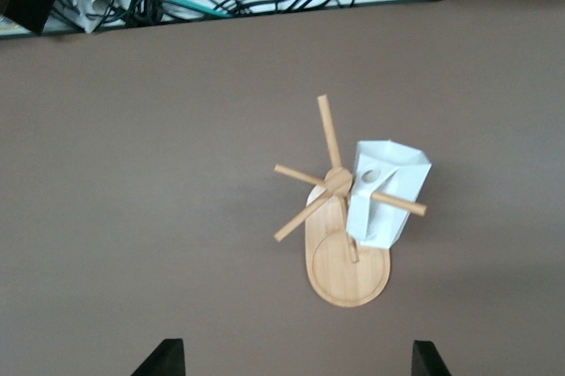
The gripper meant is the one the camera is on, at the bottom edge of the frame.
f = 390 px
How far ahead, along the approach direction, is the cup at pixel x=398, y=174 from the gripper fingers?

roughly 23.0 centimetres

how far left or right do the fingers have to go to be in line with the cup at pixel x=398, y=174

right 8.6 centimetres

